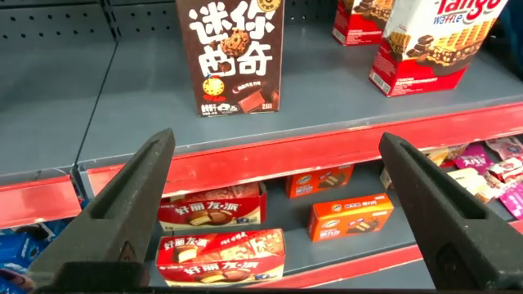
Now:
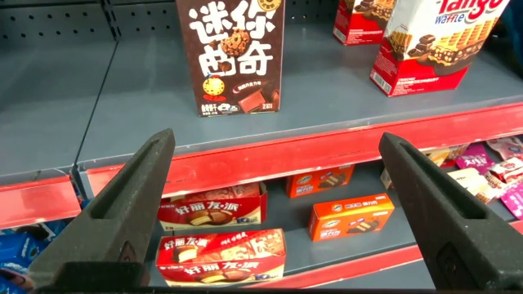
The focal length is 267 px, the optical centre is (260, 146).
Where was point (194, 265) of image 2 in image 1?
[194, 264]
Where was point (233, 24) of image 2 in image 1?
[233, 25]
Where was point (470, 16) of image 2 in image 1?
[468, 17]
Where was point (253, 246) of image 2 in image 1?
[253, 246]
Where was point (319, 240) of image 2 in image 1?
[319, 240]
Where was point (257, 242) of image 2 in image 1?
[257, 242]
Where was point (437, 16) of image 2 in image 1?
[435, 17]
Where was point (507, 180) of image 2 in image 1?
[505, 180]
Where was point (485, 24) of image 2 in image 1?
[482, 24]
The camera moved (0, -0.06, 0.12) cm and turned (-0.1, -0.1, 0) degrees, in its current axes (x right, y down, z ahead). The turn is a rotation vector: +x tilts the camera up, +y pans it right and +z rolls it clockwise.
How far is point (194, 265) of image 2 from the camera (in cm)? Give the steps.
Match in image 1: (194, 264)
Lens distortion: small
With the camera's turn undone = (194, 264) rotated by (0.1, 0.1, 0) degrees = (195, 263)
Parallax in y = 263 − 265 = -2 px, too small to triangulate
Depth ≈ 48.1 cm
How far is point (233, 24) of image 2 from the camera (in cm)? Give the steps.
Match in image 1: (233, 25)
Lens distortion: small
With the camera's turn undone = (233, 25) rotated by (0.1, 0.1, 0) degrees = (233, 24)
Parallax in x = 233 − 233 = 0 px, too small to triangulate
Depth ≈ 23.0 cm
